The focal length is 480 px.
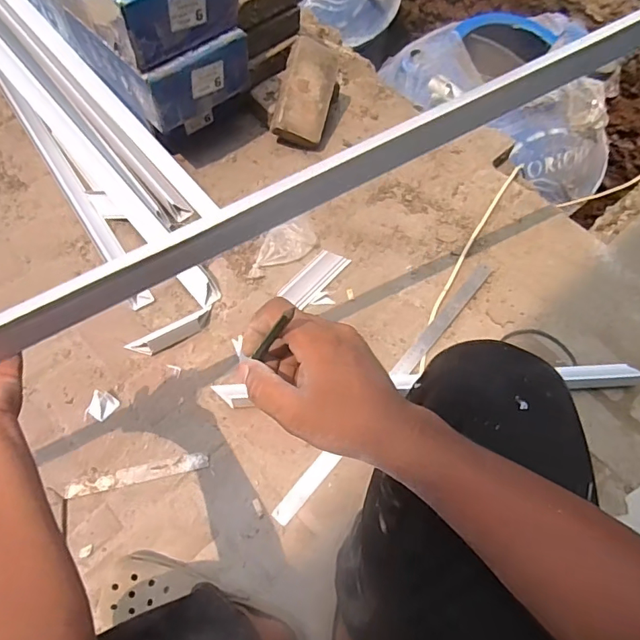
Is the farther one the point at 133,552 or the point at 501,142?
the point at 501,142

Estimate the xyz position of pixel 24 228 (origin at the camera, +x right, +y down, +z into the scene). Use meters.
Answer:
(-0.627, -0.193, 1.022)

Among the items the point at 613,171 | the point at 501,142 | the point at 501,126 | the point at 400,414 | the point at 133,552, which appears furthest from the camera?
the point at 613,171

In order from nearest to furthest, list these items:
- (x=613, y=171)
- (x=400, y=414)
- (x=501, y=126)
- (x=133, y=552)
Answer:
(x=400, y=414) → (x=133, y=552) → (x=501, y=126) → (x=613, y=171)

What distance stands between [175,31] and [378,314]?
0.649m

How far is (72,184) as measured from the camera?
1.047 m

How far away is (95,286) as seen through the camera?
464mm

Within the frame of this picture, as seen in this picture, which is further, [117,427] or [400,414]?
[117,427]

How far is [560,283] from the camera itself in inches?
38.92

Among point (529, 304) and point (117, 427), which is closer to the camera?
point (117, 427)

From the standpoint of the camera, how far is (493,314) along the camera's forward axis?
94.0cm

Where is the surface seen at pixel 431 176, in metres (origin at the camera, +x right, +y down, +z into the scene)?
(0.260, -0.333, 1.118)

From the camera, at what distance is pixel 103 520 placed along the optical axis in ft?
2.401

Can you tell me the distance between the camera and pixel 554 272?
1.002 meters

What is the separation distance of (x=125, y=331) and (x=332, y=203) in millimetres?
510

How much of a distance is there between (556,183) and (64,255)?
1696mm

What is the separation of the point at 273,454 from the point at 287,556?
0.152 metres

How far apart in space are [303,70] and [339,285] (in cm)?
51.8

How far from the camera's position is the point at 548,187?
1816 millimetres

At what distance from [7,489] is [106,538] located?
0.413 metres

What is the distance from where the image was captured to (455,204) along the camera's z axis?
42.48 inches

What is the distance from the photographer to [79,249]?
994mm

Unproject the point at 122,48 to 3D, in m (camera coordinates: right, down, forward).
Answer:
(-0.360, -0.496, 0.878)
